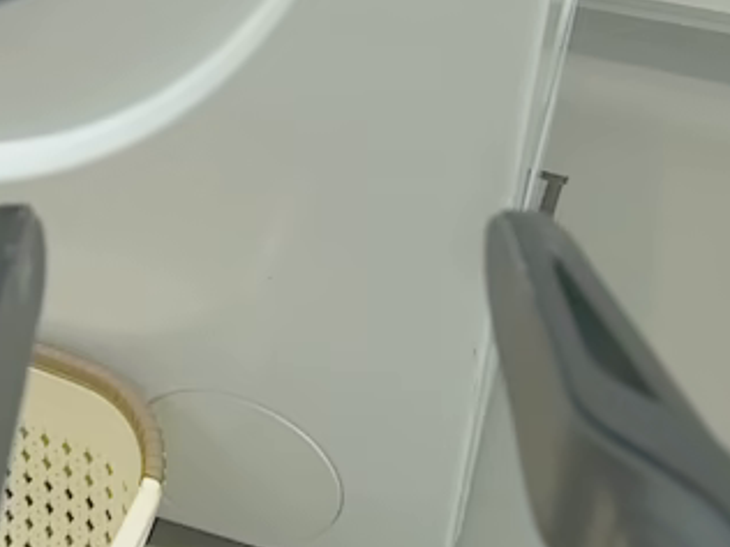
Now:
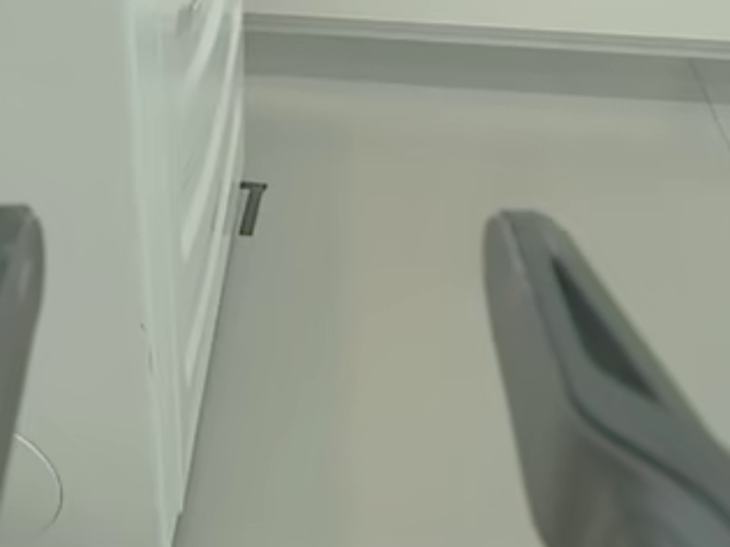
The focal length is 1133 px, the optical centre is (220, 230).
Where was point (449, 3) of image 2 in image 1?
out of view
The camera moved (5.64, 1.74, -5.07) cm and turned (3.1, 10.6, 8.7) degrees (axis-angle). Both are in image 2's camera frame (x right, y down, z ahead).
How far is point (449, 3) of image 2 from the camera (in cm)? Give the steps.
Same point in image 1: out of view, so can't triangulate
Depth by eye ~ 101.8 cm
